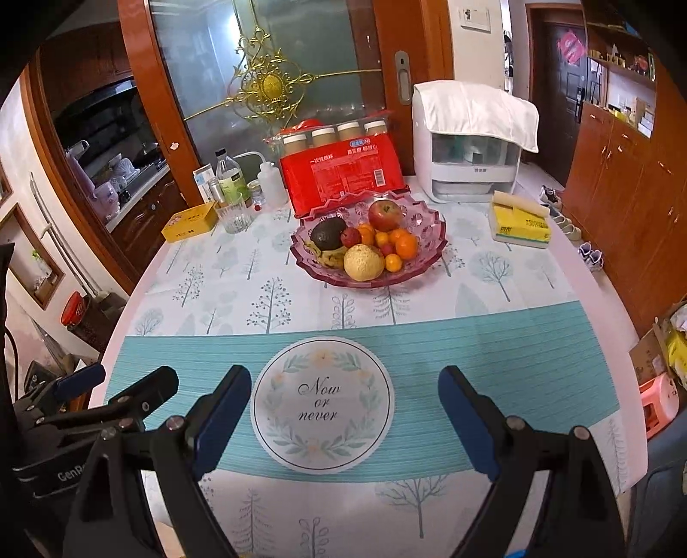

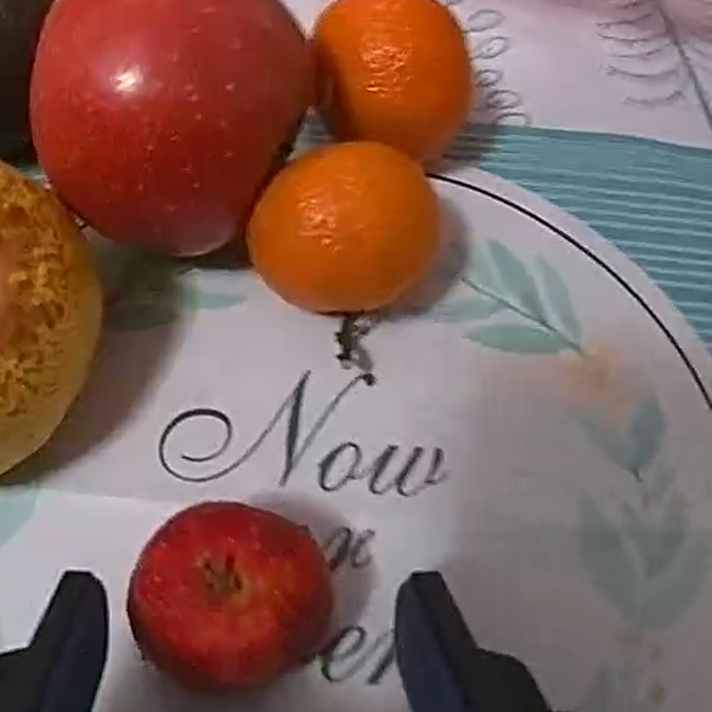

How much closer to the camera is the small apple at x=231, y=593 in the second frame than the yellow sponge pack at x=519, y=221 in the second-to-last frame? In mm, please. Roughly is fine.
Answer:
325 millimeters
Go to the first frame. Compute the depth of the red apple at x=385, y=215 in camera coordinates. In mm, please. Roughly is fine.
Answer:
461 millimeters
